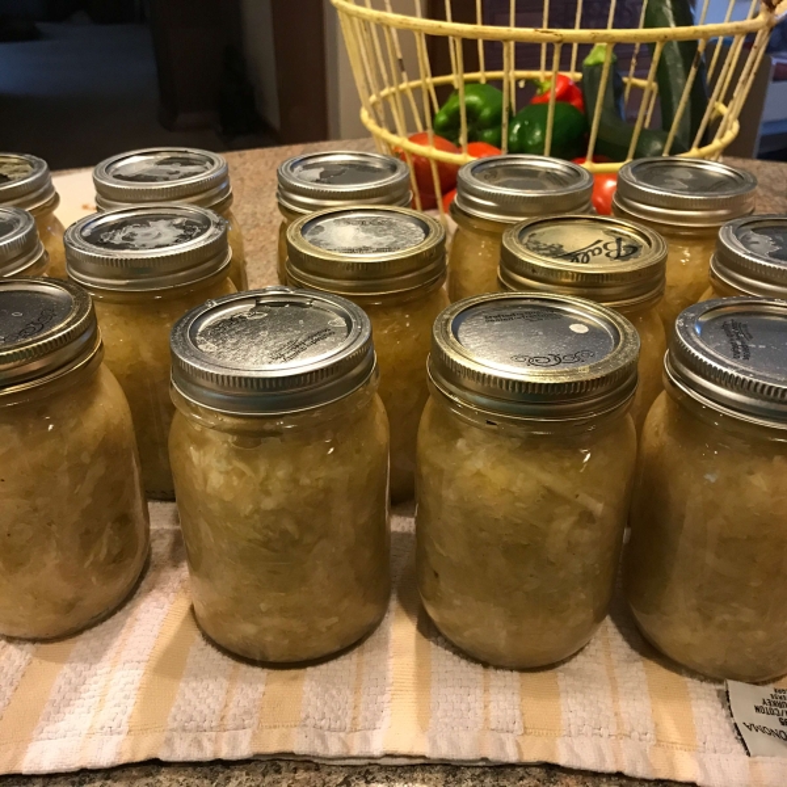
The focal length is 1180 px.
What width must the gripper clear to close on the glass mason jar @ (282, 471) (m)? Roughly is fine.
Approx. 0.08 m.
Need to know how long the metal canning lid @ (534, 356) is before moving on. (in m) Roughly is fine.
Approx. 0.07 m.
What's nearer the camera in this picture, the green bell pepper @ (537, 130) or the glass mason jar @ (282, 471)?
The glass mason jar.
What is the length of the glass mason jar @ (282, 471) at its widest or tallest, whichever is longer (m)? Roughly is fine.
Approx. 0.14 m.
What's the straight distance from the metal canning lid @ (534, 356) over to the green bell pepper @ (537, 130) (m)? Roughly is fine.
Approx. 0.43 m.
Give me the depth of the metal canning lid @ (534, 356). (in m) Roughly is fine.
Approx. 0.42 m.
